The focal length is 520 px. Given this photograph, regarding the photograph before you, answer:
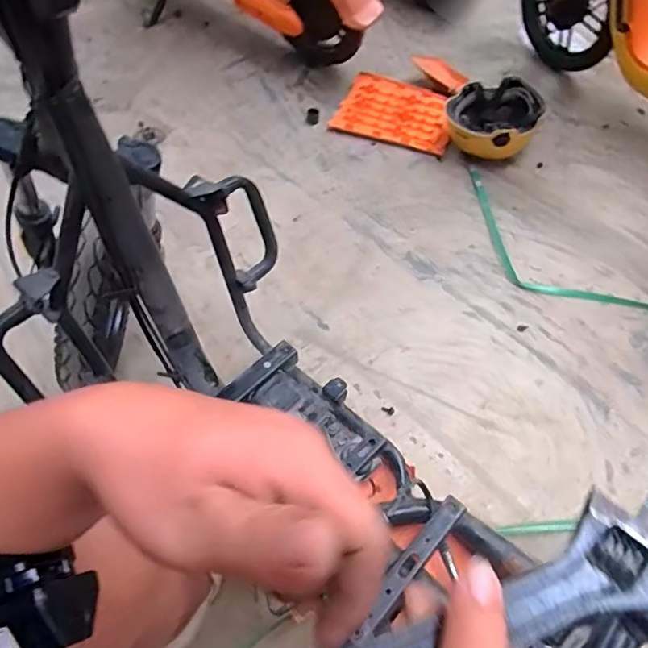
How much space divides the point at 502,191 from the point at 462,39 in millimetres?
764

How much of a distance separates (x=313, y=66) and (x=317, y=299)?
2.954 ft

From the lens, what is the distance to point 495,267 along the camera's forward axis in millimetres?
1196

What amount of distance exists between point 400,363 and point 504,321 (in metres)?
0.260

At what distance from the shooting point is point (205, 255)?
3.817ft

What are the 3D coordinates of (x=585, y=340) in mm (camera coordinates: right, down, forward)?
(550, 35, 1097)

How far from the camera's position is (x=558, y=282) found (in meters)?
1.184

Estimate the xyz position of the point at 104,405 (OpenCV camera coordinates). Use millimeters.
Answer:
(-93, 34, 221)

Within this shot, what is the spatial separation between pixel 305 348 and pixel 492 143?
73.3cm

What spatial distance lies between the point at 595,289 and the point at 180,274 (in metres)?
0.923

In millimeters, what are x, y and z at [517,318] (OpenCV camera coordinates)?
(417, -11, 1126)

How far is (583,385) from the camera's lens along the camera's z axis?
3.389 feet

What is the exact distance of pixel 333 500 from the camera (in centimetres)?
19.2

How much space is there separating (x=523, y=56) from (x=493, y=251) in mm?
911

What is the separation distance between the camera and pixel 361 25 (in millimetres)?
1403

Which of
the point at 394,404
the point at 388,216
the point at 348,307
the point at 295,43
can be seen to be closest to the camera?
the point at 394,404

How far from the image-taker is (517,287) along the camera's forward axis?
1.166m

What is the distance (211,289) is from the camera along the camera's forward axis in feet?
3.639

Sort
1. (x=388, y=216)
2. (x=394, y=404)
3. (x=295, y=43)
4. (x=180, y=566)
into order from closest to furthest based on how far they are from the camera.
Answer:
(x=180, y=566)
(x=394, y=404)
(x=388, y=216)
(x=295, y=43)

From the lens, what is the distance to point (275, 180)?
4.264 ft

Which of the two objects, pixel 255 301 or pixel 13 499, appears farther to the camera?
pixel 255 301

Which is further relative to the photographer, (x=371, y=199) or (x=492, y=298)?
(x=371, y=199)

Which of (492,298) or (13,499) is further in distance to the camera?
(492,298)
